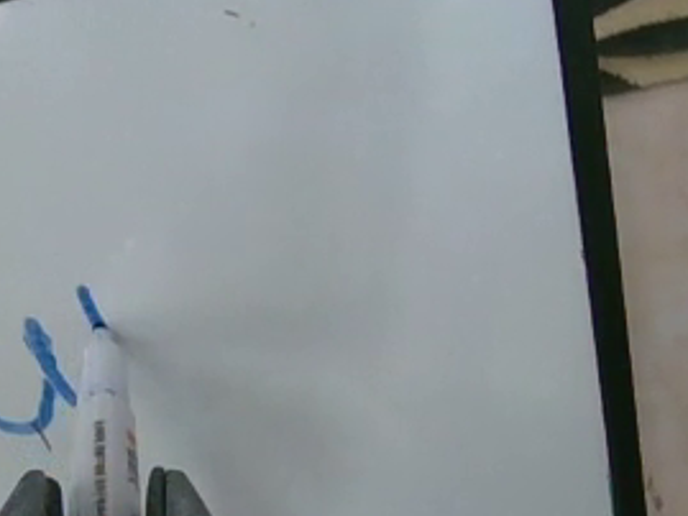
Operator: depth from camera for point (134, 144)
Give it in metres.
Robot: 0.19 metres
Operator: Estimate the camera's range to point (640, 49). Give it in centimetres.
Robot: 36 centimetres
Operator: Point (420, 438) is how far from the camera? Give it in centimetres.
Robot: 21 centimetres
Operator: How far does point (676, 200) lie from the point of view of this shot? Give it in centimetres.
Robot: 36 centimetres
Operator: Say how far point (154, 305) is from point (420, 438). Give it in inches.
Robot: 2 inches
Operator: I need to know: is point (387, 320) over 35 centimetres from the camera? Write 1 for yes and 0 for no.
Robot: 0
